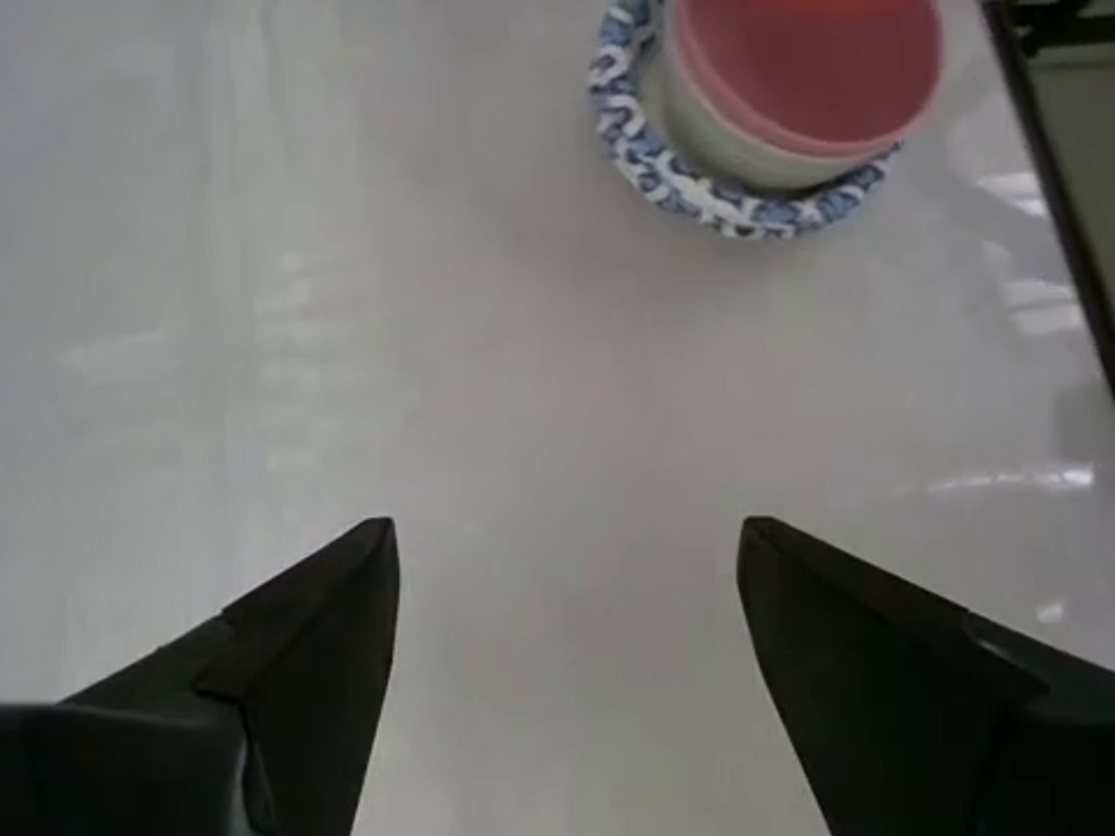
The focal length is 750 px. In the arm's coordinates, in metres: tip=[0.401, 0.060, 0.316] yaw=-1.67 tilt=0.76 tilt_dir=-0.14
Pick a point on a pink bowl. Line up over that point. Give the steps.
Pink bowl: at (814, 70)
Where the gripper would land: (499, 695)
Gap right in the image ~ 0.159 m
Gap up in the image ~ 0.299 m
Image right, in the arm's axes = (cos(yaw), sin(yaw)) = (cos(-1.67), sin(-1.67)) = (-0.099, -0.995)
Image up, in the arm's axes = (-sin(yaw), cos(yaw)) = (0.995, -0.099)
Move = gap right * image right + gap up * image up = 0.159 * (-0.099, -0.995) + 0.299 * (0.995, -0.099) = (0.282, -0.188) m
Target = tip + move = (0.401, 0.060) + (0.282, -0.188) = (0.683, -0.128) m
Length of the move = sqrt(0.282**2 + (-0.188)**2) = 0.339 m
Lined up before the move (within 0.02 m)? 0.339 >= 0.02, so no
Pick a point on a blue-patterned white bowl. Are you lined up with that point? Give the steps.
Blue-patterned white bowl: at (742, 212)
Where the gripper would land: (499, 695)
Gap right in the image ~ 0.129 m
Gap up in the image ~ 0.245 m
Image right, in the arm's axes = (cos(yaw), sin(yaw)) = (cos(-1.67), sin(-1.67)) = (-0.099, -0.995)
Image up, in the arm's axes = (-sin(yaw), cos(yaw)) = (0.995, -0.099)
Move = gap right * image right + gap up * image up = 0.129 * (-0.099, -0.995) + 0.245 * (0.995, -0.099) = (0.231, -0.153) m
Target = tip + move = (0.401, 0.060) + (0.231, -0.153) = (0.632, -0.093) m
Length of the move = sqrt(0.231**2 + (-0.153)**2) = 0.277 m
Lined up (within 0.02 m)? 0.277 >= 0.02, so no
